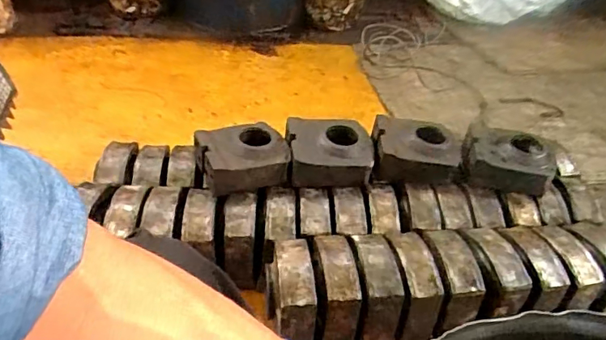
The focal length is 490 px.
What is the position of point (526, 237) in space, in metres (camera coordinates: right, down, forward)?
(0.452, 0.137, 0.994)

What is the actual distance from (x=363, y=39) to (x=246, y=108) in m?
0.746

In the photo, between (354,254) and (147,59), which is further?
(147,59)

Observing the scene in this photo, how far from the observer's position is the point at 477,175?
111.5 cm

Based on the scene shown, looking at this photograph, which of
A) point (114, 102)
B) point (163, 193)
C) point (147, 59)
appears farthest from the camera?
point (147, 59)

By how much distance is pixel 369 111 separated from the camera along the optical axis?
1784 mm

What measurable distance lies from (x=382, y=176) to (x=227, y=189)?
344 mm

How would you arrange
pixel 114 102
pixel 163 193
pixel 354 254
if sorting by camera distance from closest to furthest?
pixel 354 254 → pixel 163 193 → pixel 114 102

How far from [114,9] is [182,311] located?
229.9 cm

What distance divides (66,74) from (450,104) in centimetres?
145.6

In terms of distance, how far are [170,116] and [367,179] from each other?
0.835m

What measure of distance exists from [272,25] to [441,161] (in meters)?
1.377

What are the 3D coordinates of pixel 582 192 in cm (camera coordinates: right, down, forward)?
(65.1, 5.2, 114.5)

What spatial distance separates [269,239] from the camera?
3.195ft

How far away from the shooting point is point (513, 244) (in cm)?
97.2

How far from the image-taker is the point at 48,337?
0.909 ft

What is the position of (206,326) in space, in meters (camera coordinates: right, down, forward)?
(-0.061, 0.098, 0.307)

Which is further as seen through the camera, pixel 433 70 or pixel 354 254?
pixel 433 70

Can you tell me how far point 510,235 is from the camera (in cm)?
99.2

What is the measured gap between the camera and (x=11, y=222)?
25.1 cm

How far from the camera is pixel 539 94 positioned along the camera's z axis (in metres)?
1.947

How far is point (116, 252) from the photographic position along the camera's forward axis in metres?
0.305

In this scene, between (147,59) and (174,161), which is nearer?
(174,161)
